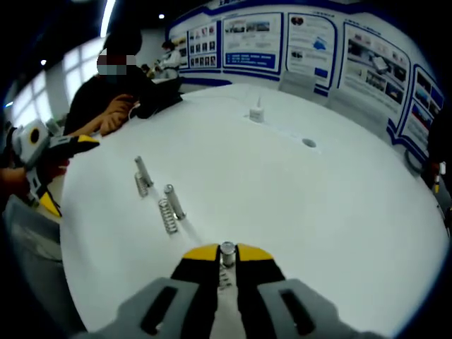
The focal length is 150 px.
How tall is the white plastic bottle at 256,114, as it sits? It stands 4.4 cm high.
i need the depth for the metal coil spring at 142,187 I'd estimate 21.9 cm.
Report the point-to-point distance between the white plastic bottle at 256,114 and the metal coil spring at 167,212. Around 34.2 cm.
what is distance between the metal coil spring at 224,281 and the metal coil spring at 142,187 That's roughly 19.0 cm.
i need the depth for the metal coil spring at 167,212 19.2 cm.
